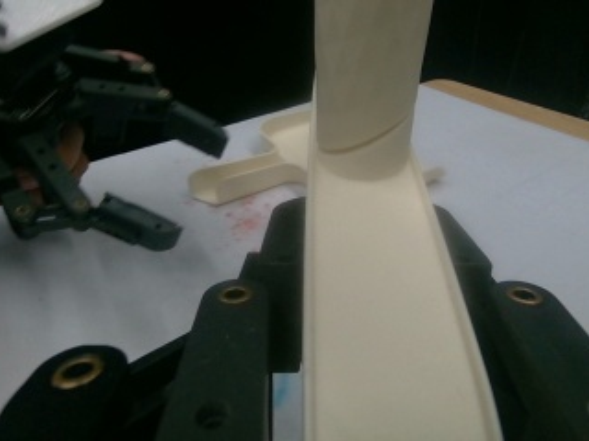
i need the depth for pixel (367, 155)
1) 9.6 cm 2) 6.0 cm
1)

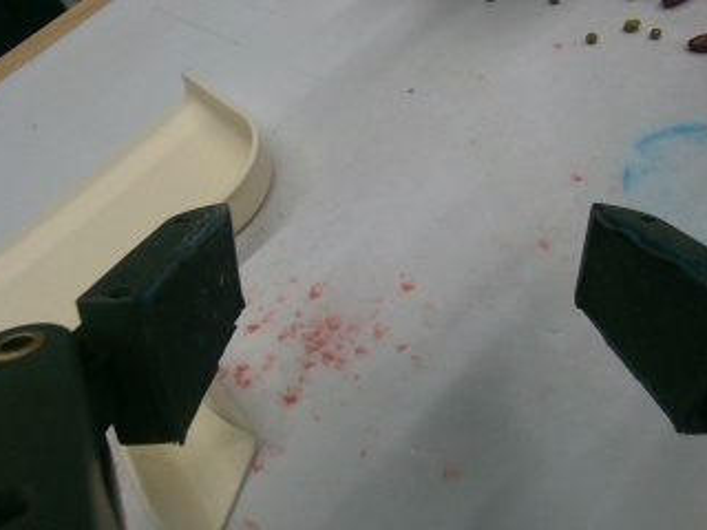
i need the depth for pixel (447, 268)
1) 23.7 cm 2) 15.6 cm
2)

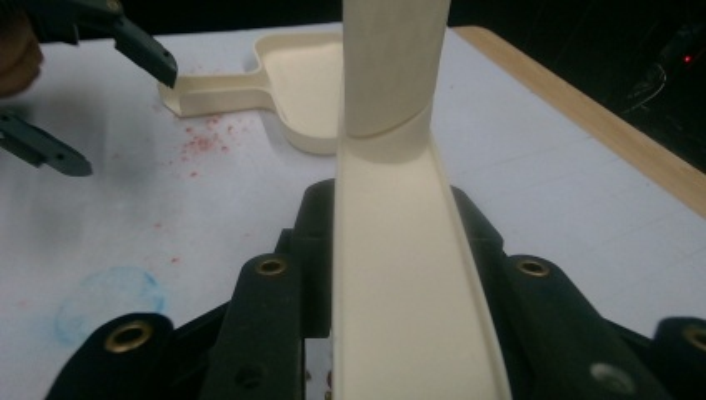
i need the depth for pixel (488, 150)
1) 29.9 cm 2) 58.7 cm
1)

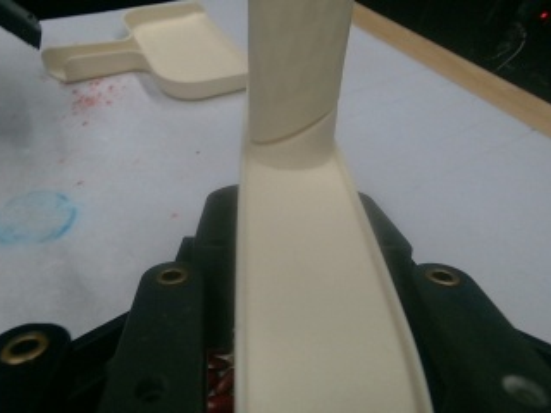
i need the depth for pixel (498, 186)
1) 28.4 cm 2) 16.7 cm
1)

